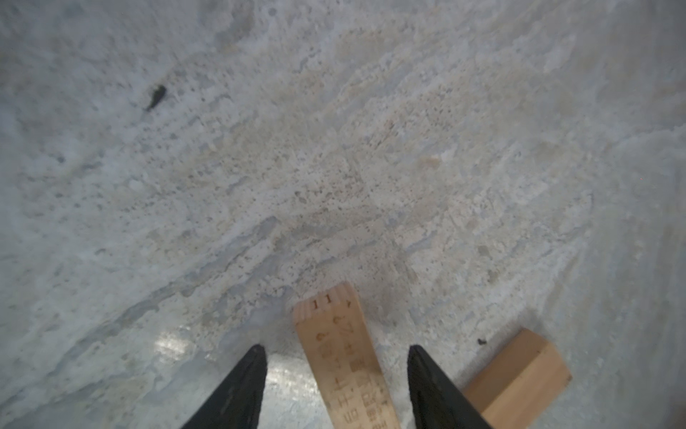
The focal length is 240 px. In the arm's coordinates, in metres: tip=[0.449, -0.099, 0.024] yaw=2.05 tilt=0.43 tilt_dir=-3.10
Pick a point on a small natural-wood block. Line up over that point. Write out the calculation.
Small natural-wood block: at (327, 316)
Spot straight below the gripper: (338, 354)
Error right in the picture: about -0.006 m
Error up in the picture: about 0.019 m
Picture right, in the arm's axes = (cos(yaw), sin(yaw)) = (cos(2.05), sin(2.05)) = (-0.461, 0.887)
Picture up, in the arm's axes = (-sin(yaw), cos(yaw)) = (-0.887, -0.461)
Move = error right * picture right + error up * picture up = -0.006 * (-0.461, 0.887) + 0.019 * (-0.887, -0.461) = (-0.014, -0.014) m
New position = tip + move = (0.449, -0.099) + (-0.014, -0.014) = (0.435, -0.113) m
Distance to move = sqrt((-0.014)^2 + (-0.014)^2) = 0.01980 m
Lined up before moving (within 0.02 m)? 0.01980 < 0.02, so yes
